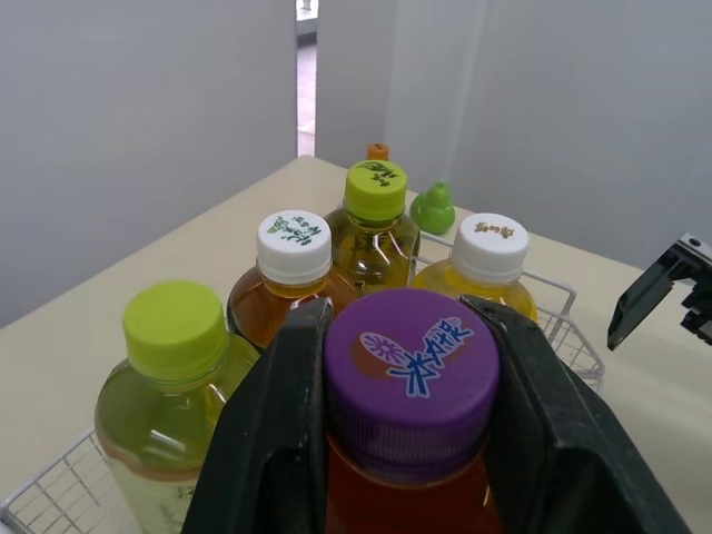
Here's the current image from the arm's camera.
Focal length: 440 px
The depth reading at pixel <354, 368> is 71 millimeters.
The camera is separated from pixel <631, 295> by 252 millimeters.
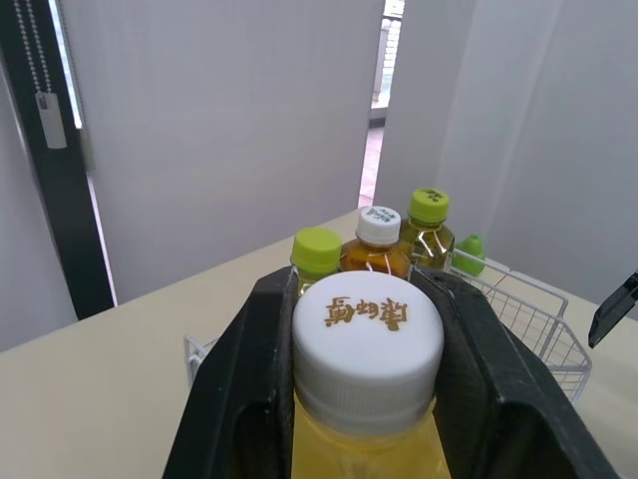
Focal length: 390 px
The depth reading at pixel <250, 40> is 748 millimeters.
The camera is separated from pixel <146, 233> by 757 millimeters.
